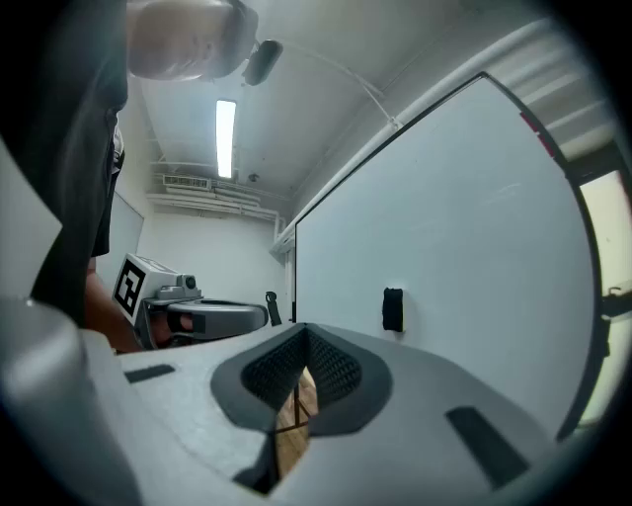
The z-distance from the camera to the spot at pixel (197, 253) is 268.8 centimetres.
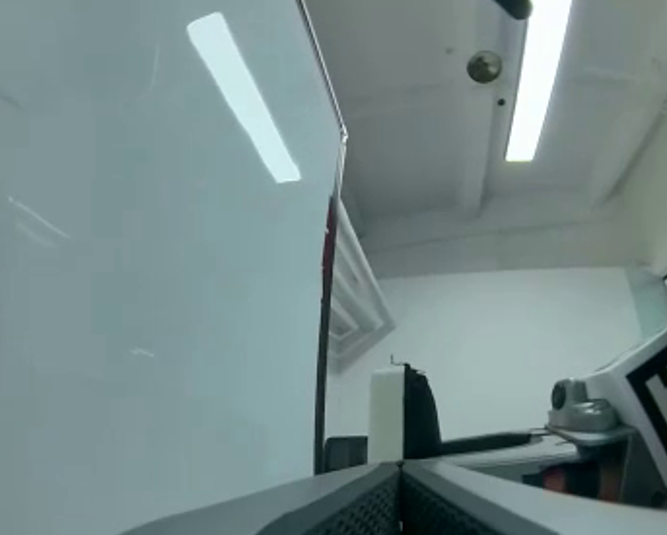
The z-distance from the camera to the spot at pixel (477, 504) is 5.5 centimetres.
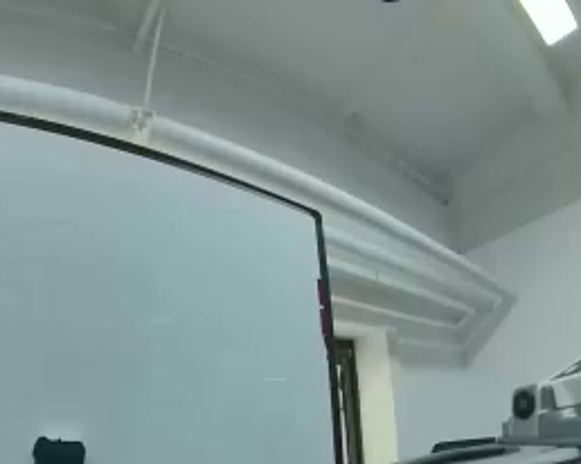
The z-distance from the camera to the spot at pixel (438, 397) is 212.7 centimetres.
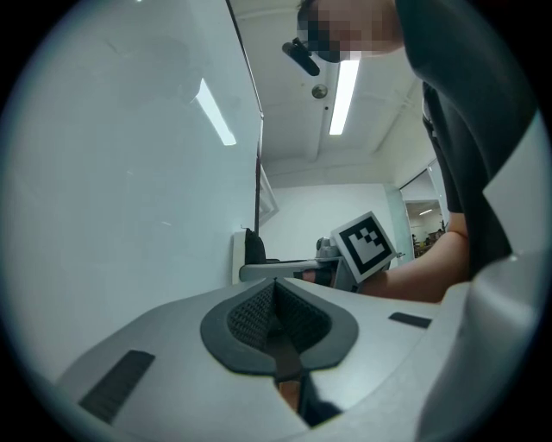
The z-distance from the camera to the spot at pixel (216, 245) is 16.4 centimetres.
